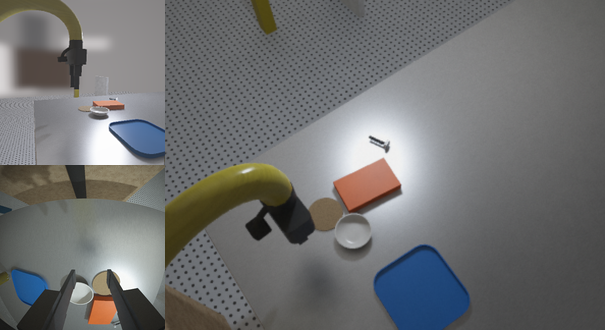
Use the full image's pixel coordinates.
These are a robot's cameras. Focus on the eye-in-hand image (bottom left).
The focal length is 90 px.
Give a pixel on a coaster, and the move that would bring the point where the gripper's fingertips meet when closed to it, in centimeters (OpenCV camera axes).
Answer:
[102,284], offset (4.9, 7.6, 13.1)

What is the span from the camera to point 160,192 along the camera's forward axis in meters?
0.92

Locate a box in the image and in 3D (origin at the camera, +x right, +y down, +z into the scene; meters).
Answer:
[102, 310], at (0.065, 0.235, 0.248)

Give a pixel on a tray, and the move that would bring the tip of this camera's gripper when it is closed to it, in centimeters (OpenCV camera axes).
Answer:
[28,286], offset (-24.5, 11.5, 16.2)

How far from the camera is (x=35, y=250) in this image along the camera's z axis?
264mm

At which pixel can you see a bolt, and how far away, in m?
(115,324), 0.267 m

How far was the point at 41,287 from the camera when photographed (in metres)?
0.28

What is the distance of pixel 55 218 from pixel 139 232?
27.1cm

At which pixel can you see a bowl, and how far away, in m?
(81,294), 0.266 m

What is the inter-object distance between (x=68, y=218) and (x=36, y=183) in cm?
44.5

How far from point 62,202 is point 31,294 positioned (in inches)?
14.99

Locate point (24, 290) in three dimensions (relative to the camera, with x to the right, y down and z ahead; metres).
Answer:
(-0.268, 0.191, 0.292)

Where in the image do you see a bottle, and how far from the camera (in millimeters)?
(4, 278), 247 millimeters

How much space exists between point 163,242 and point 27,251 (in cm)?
51.3

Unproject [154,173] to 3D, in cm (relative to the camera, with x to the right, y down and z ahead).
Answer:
(34.7, -38.5, 20.0)

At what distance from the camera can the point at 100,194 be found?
596mm

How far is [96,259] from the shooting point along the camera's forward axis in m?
0.25

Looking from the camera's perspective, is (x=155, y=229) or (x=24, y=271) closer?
(x=155, y=229)

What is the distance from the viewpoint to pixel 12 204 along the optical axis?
47.50 inches

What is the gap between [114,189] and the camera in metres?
0.48

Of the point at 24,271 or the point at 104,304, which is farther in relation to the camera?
the point at 24,271

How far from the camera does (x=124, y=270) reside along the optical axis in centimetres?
24.8

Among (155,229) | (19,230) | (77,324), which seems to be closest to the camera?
(155,229)
